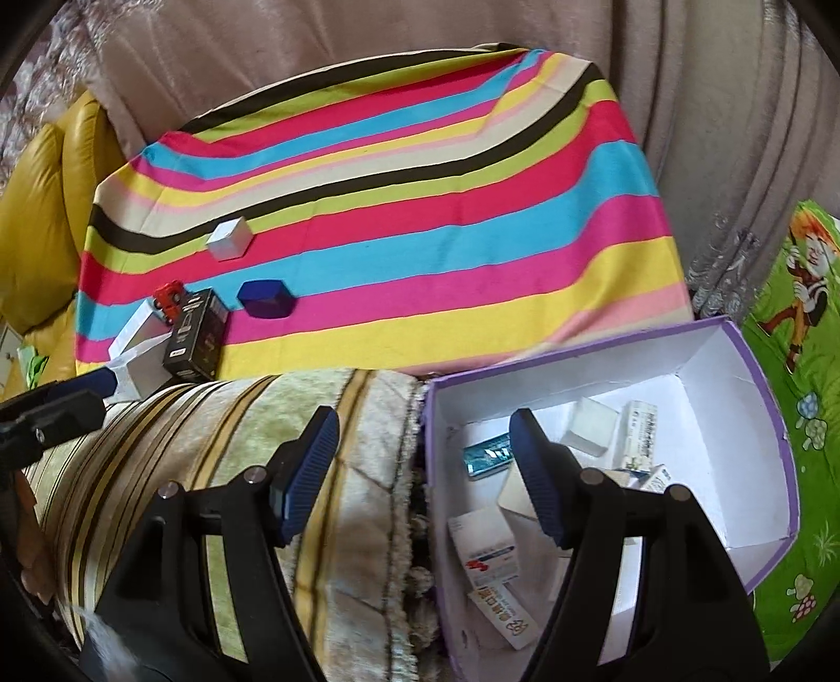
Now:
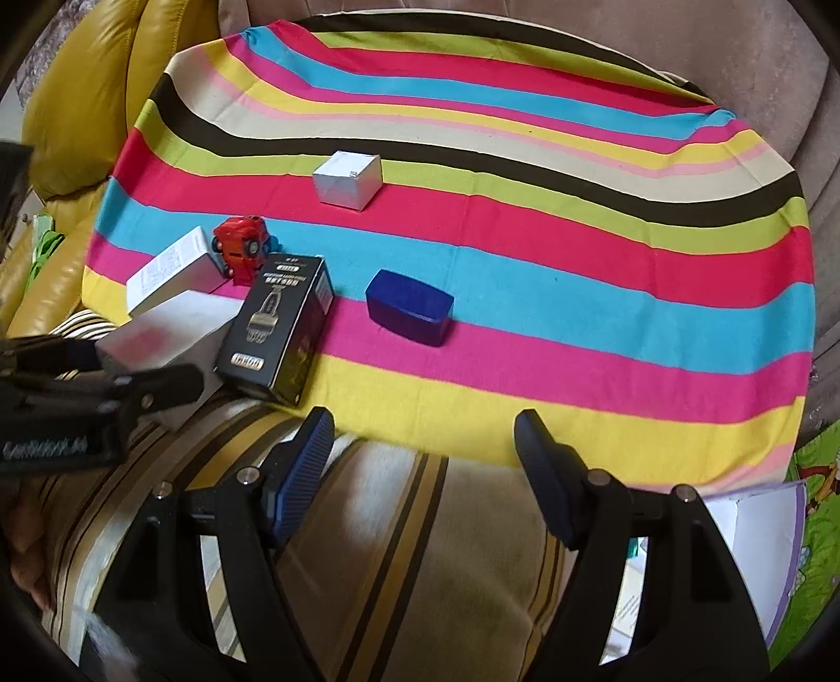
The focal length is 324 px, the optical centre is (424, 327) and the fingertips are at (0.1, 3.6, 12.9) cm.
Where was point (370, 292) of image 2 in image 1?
[240, 297]
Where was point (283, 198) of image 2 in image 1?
[195, 268]
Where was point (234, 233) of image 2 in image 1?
[163, 292]
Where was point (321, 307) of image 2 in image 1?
[218, 317]
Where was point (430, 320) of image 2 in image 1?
[271, 298]
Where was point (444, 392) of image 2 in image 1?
[293, 340]
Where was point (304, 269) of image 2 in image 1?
[202, 296]
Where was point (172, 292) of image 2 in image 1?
[135, 344]
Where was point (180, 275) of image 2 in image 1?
[139, 331]
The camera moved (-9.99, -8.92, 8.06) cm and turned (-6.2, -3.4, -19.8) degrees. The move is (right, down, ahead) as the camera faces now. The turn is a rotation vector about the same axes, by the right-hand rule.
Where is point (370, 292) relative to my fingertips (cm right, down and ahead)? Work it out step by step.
Match in image 1: (240, 297)
Lens distortion: too large to triangulate
Depth by eye ≈ 18.2 cm
Right of the camera = (x - centre x) * depth / focal length = (370 - 424) * 18.2 / 324 = -3.0 cm
Down from the camera = (y - centre y) * depth / focal length = (292 - 327) * 18.2 / 324 = -2.0 cm
Offset = (right, down, depth) - fingertips = (-3.0, -2.0, 18.2) - (0.1, 3.6, 12.9) = (-3.1, -5.6, 5.3) cm
Between the fingers? no
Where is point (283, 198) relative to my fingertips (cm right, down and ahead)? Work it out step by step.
Match in image 1: (195, 268)
Lens distortion: too large to triangulate
Depth by eye ≈ 27.0 cm
Right of the camera ≈ -13.5 cm
Down from the camera ≈ -12.3 cm
Offset = (right, down, depth) - fingertips = (-13.5, -12.3, 27.0) - (0.1, 3.6, 12.9) = (-13.6, -15.9, 14.1) cm
Between the fingers? no
